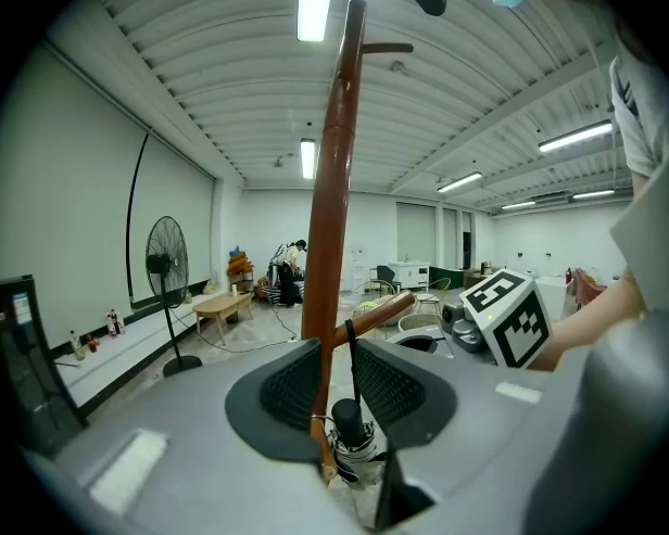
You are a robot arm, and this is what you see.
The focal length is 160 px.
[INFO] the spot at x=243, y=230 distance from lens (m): 3.51
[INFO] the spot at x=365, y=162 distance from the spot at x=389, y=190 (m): 1.28
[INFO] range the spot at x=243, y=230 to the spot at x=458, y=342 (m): 4.16
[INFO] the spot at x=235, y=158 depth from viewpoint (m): 2.38
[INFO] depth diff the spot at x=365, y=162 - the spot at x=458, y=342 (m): 2.57
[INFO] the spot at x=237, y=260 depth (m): 3.03
